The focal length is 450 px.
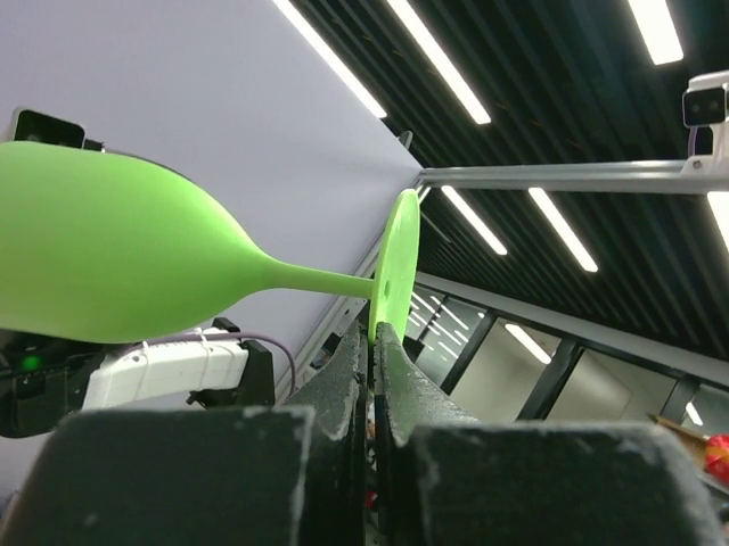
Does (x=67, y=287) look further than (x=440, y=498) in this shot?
Yes

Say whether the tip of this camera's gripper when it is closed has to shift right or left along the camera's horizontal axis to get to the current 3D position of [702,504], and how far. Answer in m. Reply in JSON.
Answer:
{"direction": "right", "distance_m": 0.022}

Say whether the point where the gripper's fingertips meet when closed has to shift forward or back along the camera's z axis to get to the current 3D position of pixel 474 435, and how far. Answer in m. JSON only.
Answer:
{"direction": "back", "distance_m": 0.116}

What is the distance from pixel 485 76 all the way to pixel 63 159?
2.554m

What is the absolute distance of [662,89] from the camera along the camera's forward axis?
1834mm

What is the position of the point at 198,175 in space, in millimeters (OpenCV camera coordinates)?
(-297, -170, 768)

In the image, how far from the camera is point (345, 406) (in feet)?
0.258

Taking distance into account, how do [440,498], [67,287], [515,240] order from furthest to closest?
[515,240] → [67,287] → [440,498]

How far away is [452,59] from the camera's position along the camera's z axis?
2.423 meters

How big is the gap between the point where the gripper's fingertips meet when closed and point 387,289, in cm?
1.8

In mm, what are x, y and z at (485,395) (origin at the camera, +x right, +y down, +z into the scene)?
(1233, 1300, 4742)

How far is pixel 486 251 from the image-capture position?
454.4cm

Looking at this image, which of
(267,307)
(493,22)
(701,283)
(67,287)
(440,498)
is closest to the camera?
(440,498)

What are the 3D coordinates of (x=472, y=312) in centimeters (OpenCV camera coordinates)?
(123.7, 46.9, 541.4)

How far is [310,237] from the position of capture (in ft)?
2.959

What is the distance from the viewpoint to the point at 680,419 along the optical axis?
3449 mm

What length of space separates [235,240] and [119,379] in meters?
0.328

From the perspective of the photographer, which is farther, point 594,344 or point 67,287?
point 594,344

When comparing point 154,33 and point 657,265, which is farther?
point 657,265

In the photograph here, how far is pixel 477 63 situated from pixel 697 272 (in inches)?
75.36

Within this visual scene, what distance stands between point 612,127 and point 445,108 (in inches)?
41.12

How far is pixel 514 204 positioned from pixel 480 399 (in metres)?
2.301

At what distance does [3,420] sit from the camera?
1.124ft

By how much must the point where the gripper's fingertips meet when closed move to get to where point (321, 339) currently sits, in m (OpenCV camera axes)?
(-0.104, 0.121, 0.799)

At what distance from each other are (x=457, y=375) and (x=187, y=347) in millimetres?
4864

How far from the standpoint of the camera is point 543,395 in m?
4.306

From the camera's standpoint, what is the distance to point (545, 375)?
174.13 inches
